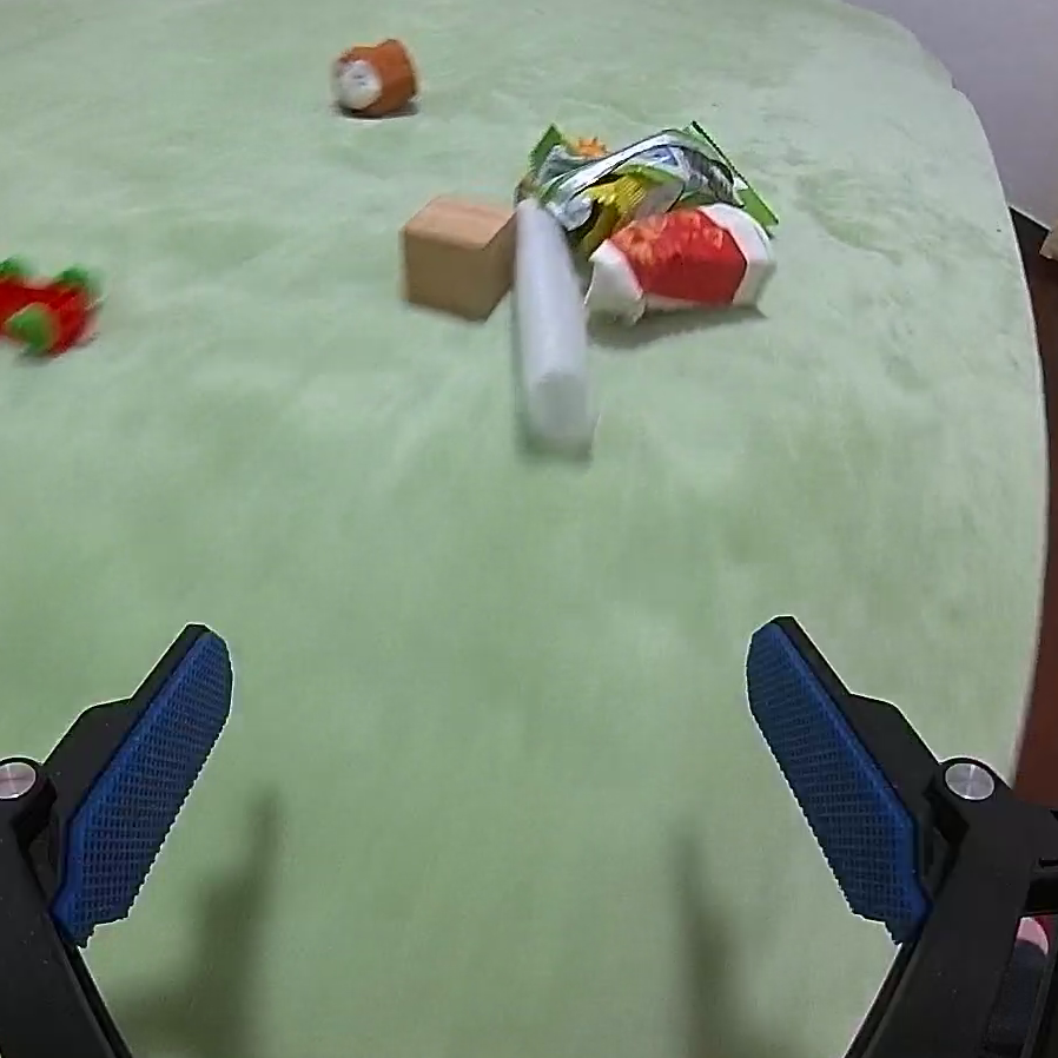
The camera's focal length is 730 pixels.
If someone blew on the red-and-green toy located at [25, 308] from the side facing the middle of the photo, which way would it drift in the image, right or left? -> left
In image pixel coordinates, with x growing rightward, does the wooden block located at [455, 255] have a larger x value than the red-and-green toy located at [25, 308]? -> yes
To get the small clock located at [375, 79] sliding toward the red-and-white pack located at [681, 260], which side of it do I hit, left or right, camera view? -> left
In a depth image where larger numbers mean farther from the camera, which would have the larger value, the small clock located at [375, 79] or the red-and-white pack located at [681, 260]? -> the small clock
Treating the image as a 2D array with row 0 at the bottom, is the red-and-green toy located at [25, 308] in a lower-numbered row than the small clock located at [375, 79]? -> yes
